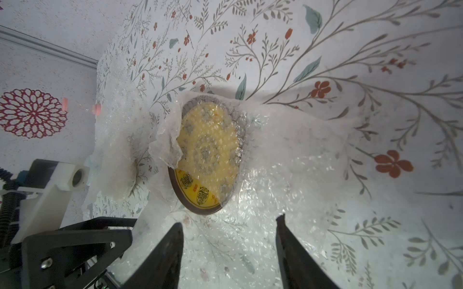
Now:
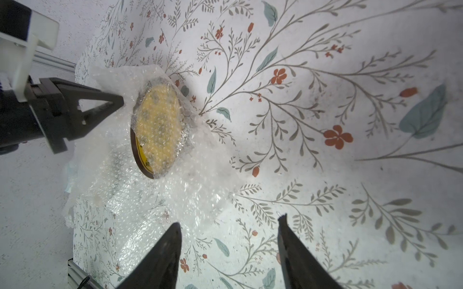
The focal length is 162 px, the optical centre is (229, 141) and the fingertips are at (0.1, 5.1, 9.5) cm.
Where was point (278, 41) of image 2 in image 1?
[322, 50]
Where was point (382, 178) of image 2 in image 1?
[451, 218]
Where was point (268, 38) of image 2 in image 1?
[309, 46]
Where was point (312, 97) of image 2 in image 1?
[362, 115]
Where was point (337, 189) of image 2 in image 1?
[389, 222]
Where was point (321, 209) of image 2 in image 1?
[368, 241]
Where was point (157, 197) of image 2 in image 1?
[178, 202]
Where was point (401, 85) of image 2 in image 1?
out of view
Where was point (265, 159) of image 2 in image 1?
[300, 177]
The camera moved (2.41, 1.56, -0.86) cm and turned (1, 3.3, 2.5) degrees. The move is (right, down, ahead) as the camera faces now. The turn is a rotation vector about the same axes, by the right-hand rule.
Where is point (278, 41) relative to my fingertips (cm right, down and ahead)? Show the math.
In image 1: (322, 50)
Lens distortion: small
With the camera's turn undone = (322, 50) rotated by (-1, -3.3, -2.5) degrees = (305, 53)
Parallax in x = 305 − 278 = 27 px
Pixels from centre = 305 − 229 = 76 px
Depth = (focal length × move right − pixels from centre × move ahead) / parallax = (162 × 2.41 − 76 × (-0.86)) / 27 = (390.42 − (-65.36)) / 27 = 455.78 / 27 = 16.9 cm
Right of the camera ≈ 5.2 cm
Down from the camera ≈ -9.8 cm
Offset = (right, down, depth) − fingertips = (5.2, -9.8, 16.9) − (0.1, 5.1, 9.5) = (5.1, -14.9, 7.4) cm
If I closed now, would that point be between the fingertips? no
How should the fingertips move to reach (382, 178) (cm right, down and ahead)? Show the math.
In image 1: (451, 218)
Lens distortion: small
With the camera's turn undone = (451, 218) rotated by (-1, -3.3, -2.5) degrees = (430, 207)
Parallax in x = 430 − 382 = 48 px
Pixels from centre = 430 − 229 = 201 px
Depth = (focal length × move right − pixels from centre × move ahead) / parallax = (162 × 2.41 − 201 × (-0.86)) / 48 = (390.42 − (-172.86)) / 48 = 563.28 / 48 = 11.7 cm
Right of the camera ≈ 11.1 cm
Down from the camera ≈ 2.5 cm
Offset = (right, down, depth) − fingertips = (11.1, 2.5, 11.7) − (0.1, 5.1, 9.5) = (11.0, -2.6, 2.2) cm
If I closed now, would that point be between the fingertips? no
